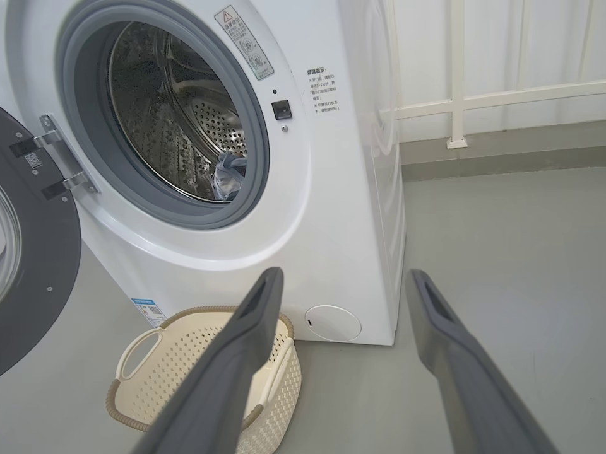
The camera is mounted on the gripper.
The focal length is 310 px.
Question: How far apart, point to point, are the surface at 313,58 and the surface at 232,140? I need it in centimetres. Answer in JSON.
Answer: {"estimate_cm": 49.8}

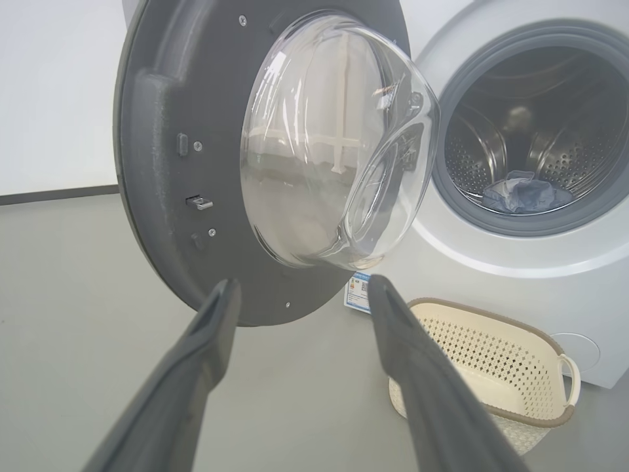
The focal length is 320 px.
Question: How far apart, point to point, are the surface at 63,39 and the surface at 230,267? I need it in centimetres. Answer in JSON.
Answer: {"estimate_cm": 137.8}

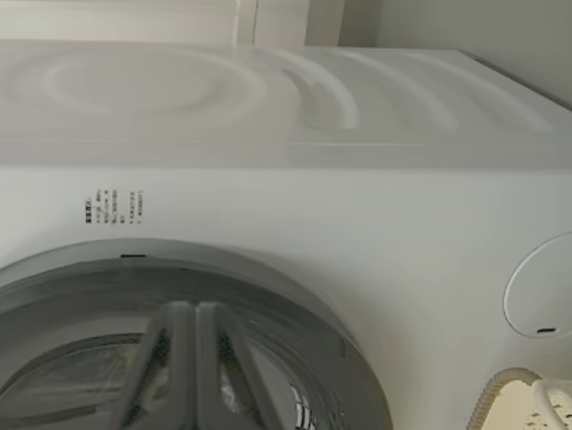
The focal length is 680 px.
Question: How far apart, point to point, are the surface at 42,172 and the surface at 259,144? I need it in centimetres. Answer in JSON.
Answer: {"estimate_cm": 16.7}

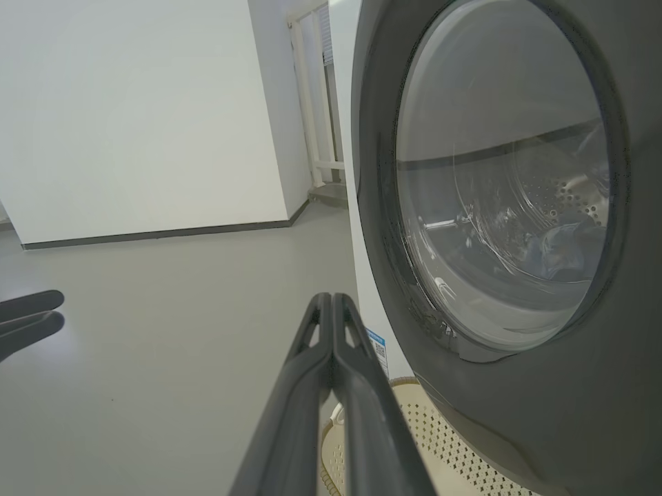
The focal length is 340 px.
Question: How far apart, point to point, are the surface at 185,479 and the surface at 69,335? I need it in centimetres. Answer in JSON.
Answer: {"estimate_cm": 73.4}

